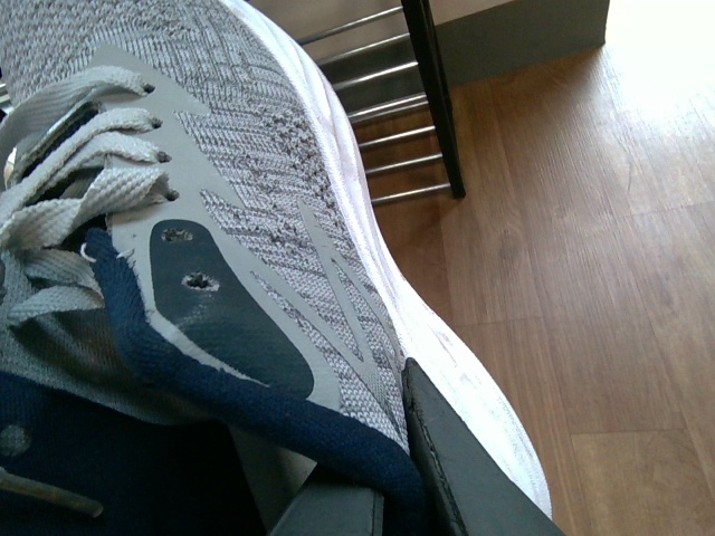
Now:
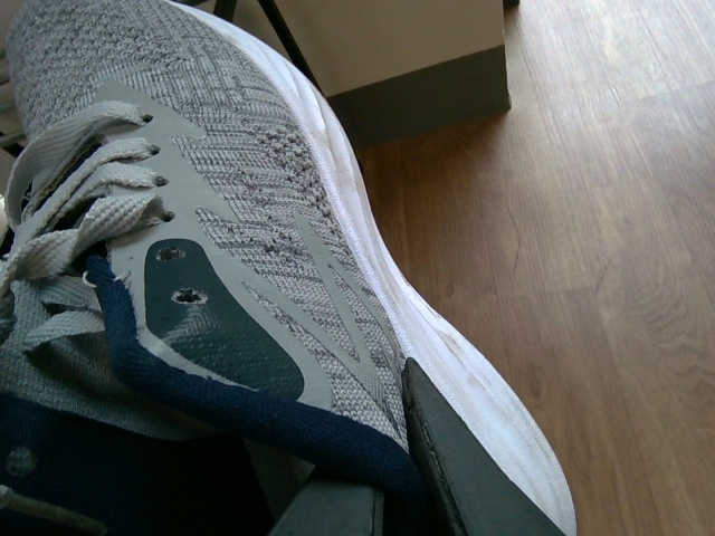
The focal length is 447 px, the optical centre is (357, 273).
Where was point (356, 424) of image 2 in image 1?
on the gripper
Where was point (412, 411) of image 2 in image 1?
on the gripper
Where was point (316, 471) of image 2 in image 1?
on the gripper
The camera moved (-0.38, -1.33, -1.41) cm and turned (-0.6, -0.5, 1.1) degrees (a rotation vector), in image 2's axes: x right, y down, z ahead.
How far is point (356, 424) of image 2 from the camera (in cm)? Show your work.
In image 1: it moves with the camera, so can't triangulate
Depth by eye ≈ 6.4 cm
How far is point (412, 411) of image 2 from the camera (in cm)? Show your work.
In image 1: it moves with the camera, so can't triangulate
Depth by eye ≈ 7.8 cm
